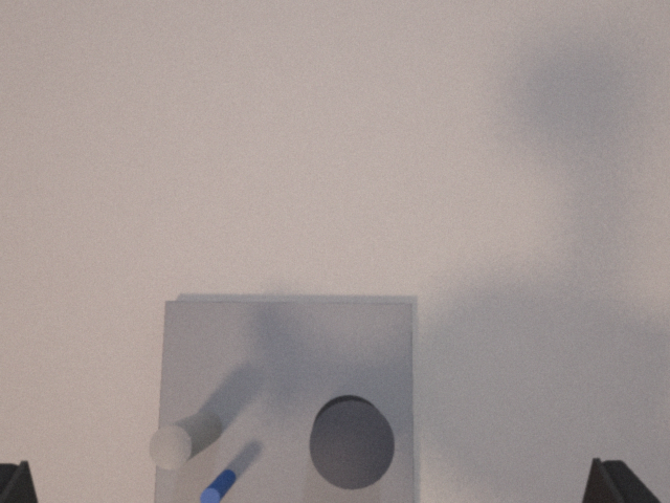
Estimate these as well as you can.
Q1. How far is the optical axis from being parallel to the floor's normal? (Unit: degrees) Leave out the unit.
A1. 10

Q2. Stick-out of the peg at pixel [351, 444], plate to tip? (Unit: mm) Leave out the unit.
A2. 30

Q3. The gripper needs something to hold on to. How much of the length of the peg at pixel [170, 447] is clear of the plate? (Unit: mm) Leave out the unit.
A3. 46

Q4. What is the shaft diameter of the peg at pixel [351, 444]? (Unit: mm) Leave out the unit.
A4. 24

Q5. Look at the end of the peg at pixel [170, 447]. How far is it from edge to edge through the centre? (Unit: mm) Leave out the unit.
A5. 11

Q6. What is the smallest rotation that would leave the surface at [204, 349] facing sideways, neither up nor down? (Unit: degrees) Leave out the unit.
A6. 90

